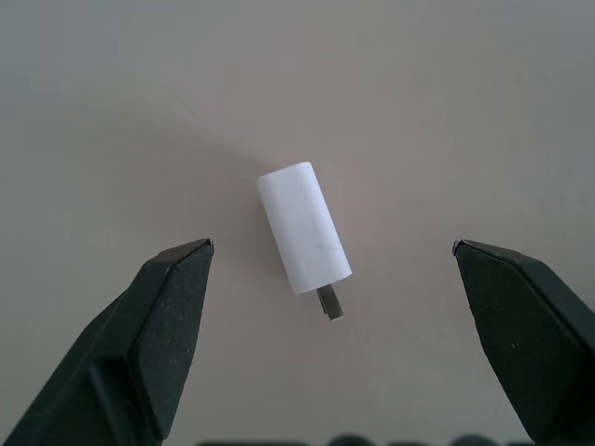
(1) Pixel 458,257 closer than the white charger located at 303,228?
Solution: Yep.
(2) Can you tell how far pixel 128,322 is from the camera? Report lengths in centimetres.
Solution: Looks like 6 centimetres.
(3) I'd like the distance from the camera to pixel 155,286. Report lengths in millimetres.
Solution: I'd say 70 millimetres.
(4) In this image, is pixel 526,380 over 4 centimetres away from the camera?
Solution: Yep.
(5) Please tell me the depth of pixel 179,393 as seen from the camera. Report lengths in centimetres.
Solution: About 8 centimetres.
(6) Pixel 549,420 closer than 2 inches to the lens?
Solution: Nope.
